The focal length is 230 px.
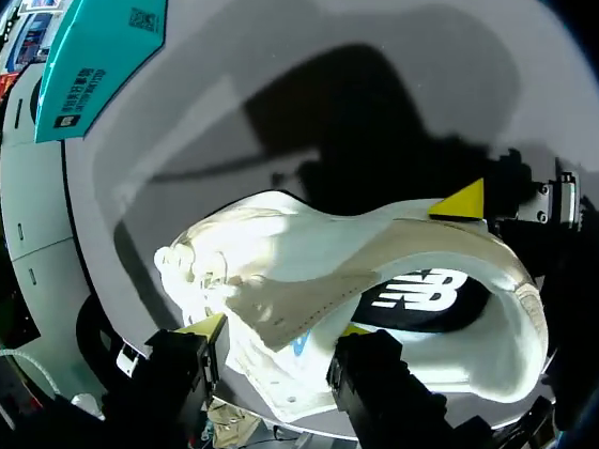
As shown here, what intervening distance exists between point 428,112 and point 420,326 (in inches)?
5.60

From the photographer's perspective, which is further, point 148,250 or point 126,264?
point 126,264

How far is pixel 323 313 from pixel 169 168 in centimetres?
23.5

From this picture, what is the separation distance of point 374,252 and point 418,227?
0.087 ft

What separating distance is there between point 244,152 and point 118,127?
26.5cm

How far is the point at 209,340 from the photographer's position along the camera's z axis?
7.8 centimetres

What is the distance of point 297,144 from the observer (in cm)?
16.6

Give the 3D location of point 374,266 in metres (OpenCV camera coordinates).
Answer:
(0.027, 0.015, 0.078)

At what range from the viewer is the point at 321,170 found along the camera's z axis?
0.540 ft

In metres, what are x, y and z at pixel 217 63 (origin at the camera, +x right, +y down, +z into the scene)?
(-0.076, -0.158, 0.169)

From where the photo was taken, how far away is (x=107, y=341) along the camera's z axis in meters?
1.464

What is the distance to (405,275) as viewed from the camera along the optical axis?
0.399 feet

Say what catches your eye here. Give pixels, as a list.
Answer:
- perforated tongue [285,298]

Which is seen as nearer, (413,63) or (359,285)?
(359,285)

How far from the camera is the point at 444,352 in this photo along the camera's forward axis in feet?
0.301

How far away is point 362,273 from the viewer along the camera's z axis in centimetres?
7.8

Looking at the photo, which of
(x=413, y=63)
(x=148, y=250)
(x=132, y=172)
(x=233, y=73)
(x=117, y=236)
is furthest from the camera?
(x=117, y=236)

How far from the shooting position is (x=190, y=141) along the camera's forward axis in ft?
0.661
